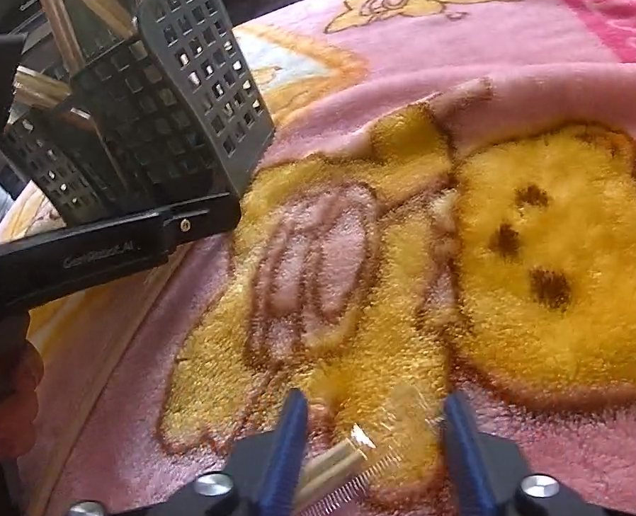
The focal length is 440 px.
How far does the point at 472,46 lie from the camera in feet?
0.86

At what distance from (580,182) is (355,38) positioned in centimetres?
26.5

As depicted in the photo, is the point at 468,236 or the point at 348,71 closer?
the point at 468,236

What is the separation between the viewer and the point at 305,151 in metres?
0.24

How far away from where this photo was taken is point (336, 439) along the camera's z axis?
0.12 meters

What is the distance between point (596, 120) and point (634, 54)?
0.10 m

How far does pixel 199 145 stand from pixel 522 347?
0.18 metres

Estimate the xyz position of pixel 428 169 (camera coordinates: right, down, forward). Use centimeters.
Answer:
(4.9, -4.1, 19.0)

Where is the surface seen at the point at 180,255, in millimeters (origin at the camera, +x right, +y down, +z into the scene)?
(-71, -2, 219)

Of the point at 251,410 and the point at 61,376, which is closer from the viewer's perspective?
the point at 251,410

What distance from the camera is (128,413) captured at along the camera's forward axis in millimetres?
164

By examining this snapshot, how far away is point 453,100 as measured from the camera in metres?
0.20

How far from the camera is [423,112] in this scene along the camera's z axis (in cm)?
20.6

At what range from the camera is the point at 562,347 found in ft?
0.37

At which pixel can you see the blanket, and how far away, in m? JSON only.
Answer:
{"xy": [628, 256], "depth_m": 0.121}

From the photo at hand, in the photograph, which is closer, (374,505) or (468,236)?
(374,505)

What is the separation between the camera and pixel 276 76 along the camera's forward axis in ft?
1.14

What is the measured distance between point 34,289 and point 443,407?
0.427 feet
